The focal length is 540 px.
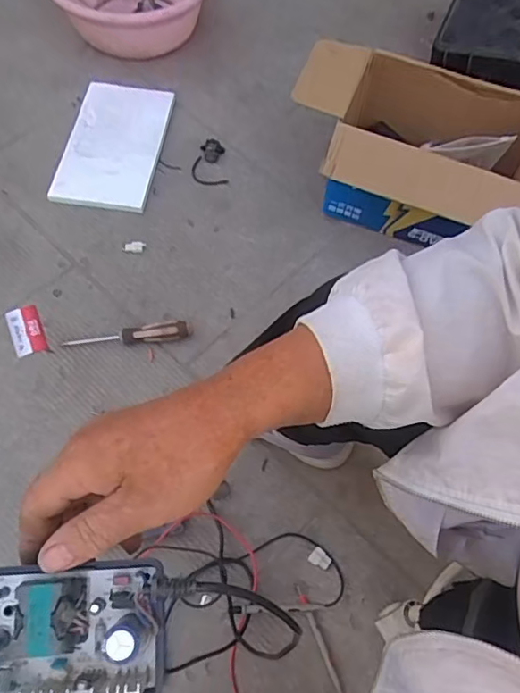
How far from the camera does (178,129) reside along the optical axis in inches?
44.64

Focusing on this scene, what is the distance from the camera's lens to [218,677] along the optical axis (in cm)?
67.5

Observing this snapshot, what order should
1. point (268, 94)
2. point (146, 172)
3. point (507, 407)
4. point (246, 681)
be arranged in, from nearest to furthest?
point (507, 407) → point (246, 681) → point (146, 172) → point (268, 94)

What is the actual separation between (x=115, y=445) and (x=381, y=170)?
697mm

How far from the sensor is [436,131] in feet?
3.479

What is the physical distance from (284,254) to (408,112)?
0.358m

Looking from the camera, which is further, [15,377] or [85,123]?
[85,123]

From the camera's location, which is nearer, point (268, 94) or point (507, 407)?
point (507, 407)

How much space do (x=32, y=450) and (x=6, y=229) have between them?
43.4cm

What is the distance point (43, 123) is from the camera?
1143 mm

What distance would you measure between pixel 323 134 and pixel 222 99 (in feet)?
0.761

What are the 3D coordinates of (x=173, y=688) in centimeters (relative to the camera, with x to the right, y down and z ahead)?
(-11.0, 43.7, 66.4)

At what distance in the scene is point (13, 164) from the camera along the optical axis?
1081mm

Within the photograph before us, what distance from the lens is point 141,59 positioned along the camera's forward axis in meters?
1.233

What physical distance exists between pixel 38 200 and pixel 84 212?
0.088 meters

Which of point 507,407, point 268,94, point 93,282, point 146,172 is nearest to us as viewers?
point 507,407

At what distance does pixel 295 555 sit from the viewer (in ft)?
2.443

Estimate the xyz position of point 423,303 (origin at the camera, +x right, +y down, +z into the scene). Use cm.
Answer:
(9.3, -2.4, 30.4)

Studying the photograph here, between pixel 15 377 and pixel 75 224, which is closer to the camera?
pixel 15 377

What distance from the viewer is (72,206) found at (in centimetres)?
103.8

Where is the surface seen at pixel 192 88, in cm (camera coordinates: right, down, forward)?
(-14.0, -53.8, 117.0)

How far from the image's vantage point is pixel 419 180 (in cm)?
82.8
